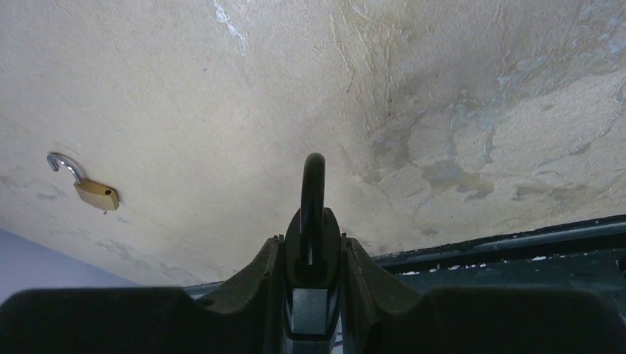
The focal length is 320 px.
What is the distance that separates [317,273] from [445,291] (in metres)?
0.091

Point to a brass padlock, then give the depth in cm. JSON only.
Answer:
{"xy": [96, 193], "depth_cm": 31.5}

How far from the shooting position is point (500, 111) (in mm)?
157

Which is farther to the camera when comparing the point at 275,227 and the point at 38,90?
the point at 275,227

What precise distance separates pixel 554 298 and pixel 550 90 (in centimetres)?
14.4

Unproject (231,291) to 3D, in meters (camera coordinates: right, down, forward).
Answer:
(-0.022, 0.027, 0.079)

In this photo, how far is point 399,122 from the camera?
0.176 m

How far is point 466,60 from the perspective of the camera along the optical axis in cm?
13.9

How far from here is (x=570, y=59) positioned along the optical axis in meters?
0.130

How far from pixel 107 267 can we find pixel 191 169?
0.498 meters

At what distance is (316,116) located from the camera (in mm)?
185

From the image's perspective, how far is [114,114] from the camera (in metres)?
0.224

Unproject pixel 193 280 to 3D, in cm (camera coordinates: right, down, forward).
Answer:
(-21.6, 17.1, 54.8)

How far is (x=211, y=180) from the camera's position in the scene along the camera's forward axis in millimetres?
268

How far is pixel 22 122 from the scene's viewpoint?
258mm

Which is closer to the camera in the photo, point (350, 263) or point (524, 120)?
point (350, 263)

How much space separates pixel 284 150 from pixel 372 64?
0.286 feet
